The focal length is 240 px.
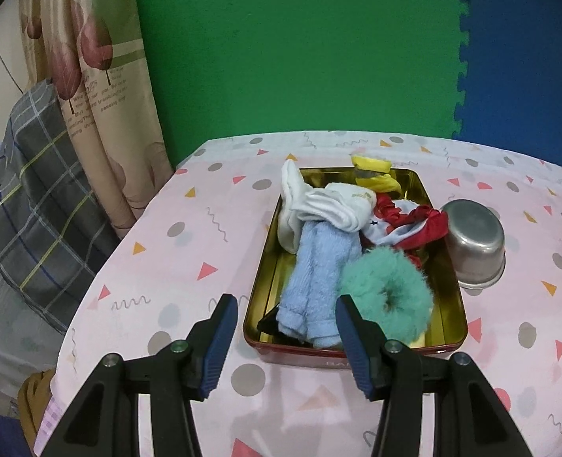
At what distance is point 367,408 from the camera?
14.6cm

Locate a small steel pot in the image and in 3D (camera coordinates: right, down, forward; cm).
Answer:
[476,242], at (20.7, 1.3, 19.7)

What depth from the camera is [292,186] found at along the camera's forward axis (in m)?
0.251

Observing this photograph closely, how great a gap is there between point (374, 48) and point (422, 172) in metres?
0.283

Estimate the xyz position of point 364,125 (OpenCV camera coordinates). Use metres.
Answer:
(0.189, -0.236, 0.495)

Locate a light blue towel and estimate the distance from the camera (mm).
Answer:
(317, 273), 186 mm

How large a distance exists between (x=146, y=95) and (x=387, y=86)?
56.4 centimetres

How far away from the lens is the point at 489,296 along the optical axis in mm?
186

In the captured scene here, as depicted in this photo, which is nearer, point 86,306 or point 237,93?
point 86,306

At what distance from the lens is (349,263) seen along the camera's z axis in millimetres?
186

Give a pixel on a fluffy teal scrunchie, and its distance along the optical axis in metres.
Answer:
[389,293], 0.168 metres

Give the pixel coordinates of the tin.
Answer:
[454,340]

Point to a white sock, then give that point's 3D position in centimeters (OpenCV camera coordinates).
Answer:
(325, 206), at (4.2, -2.1, 22.5)

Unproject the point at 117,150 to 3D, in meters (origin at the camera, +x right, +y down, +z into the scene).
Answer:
(-0.336, -0.160, 0.396)

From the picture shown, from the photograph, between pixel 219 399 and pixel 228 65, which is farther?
pixel 228 65

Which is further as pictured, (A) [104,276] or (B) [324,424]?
(A) [104,276]

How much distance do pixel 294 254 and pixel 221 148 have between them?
38.1 centimetres

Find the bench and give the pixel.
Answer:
(163,246)

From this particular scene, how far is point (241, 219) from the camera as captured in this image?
338mm

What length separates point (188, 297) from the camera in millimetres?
256

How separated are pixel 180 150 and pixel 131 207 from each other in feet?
0.872

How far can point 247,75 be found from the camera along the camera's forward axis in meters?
0.483

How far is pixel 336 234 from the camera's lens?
0.209m
